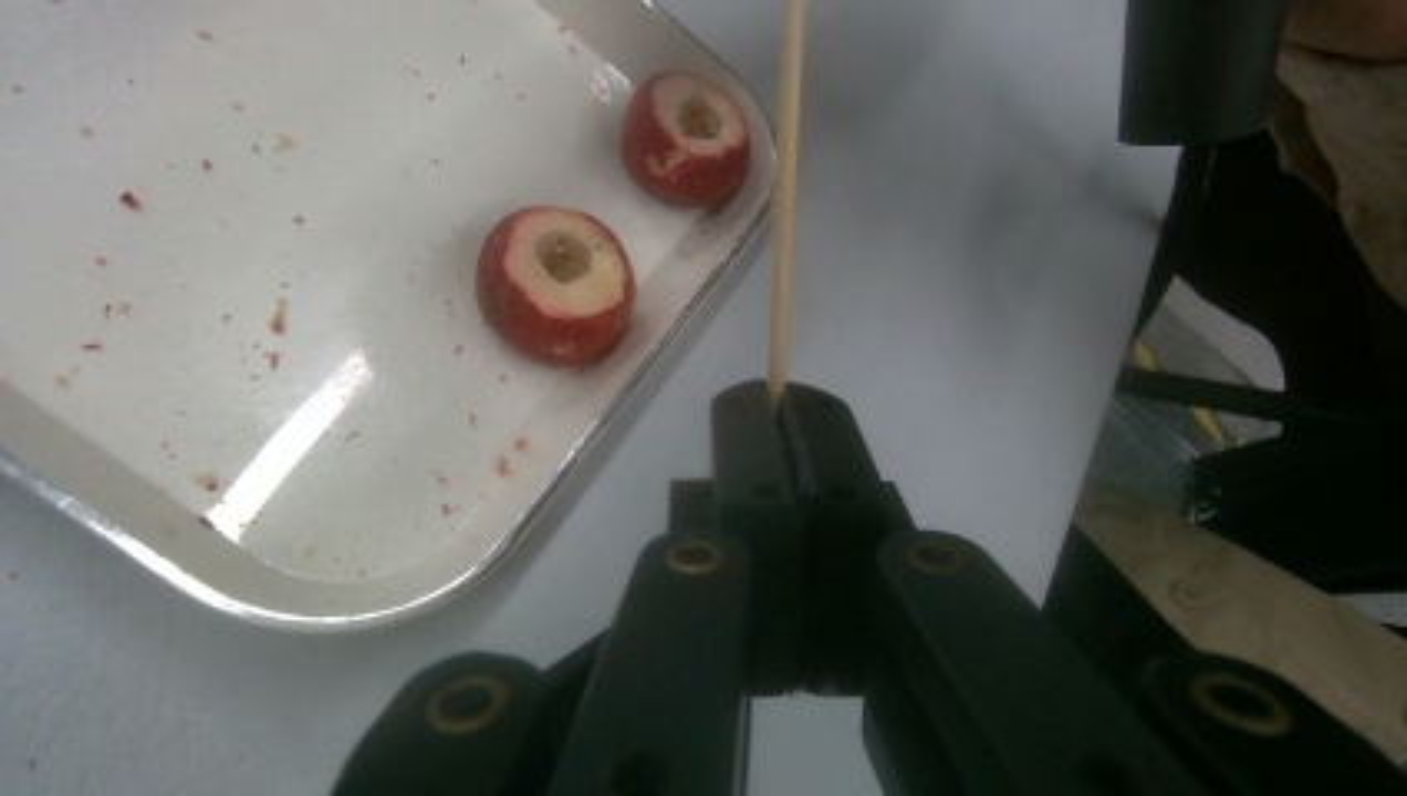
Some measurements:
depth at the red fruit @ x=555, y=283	13cm
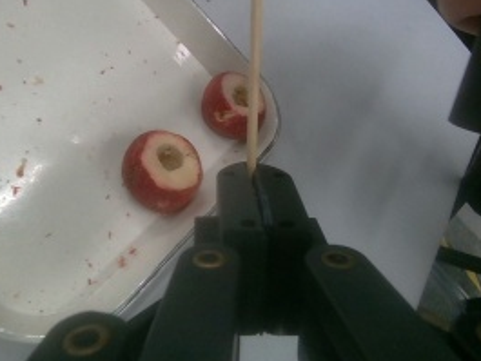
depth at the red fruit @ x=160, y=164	14cm
